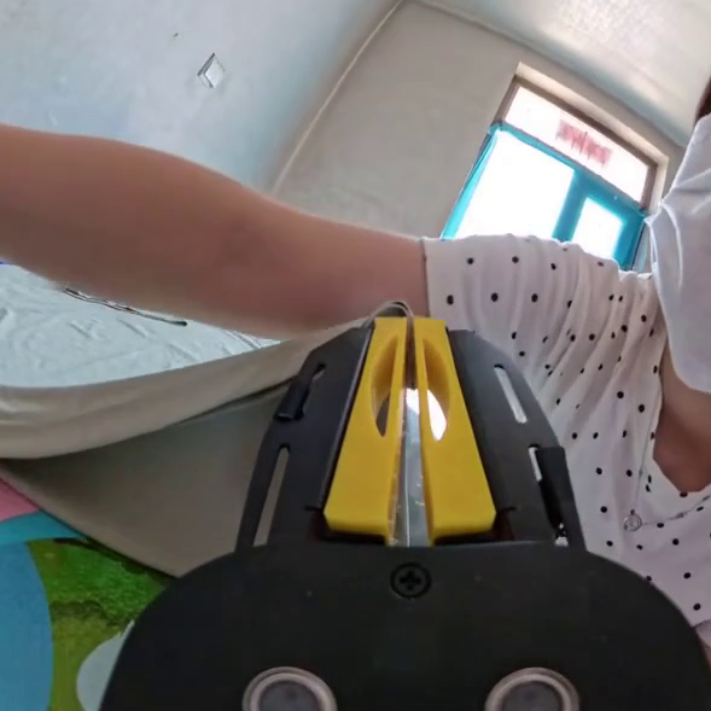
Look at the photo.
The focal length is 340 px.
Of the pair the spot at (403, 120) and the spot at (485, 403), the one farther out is the spot at (403, 120).
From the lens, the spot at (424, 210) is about 2.57 metres away.
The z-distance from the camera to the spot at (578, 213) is 2.40 metres.
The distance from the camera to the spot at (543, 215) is 2.51 metres.
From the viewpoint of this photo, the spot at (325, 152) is 2.58 metres away.
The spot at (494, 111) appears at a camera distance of 2.28 metres.
